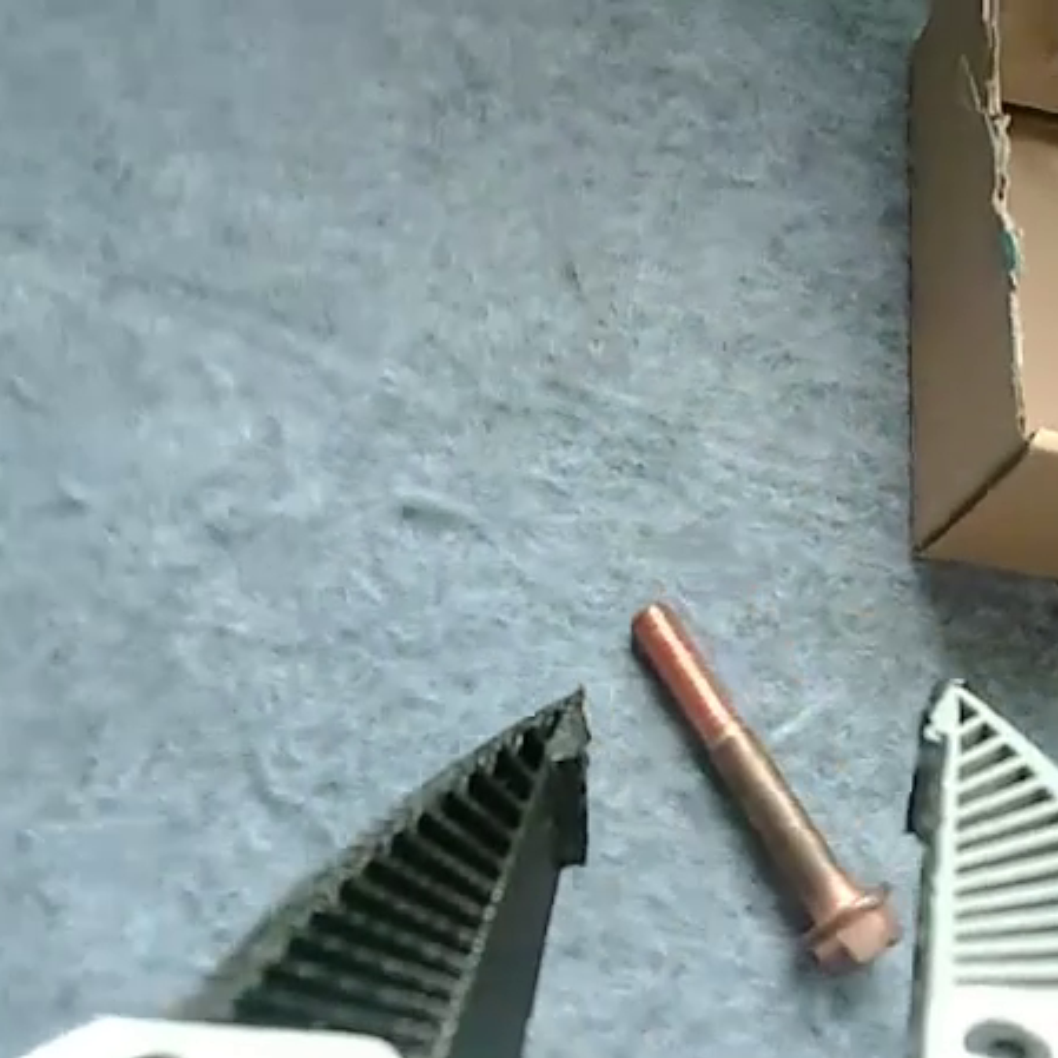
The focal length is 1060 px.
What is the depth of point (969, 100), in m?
0.228
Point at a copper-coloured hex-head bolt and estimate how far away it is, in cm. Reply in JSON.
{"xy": [854, 924], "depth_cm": 18.2}
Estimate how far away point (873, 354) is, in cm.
24.8
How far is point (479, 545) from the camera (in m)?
0.215
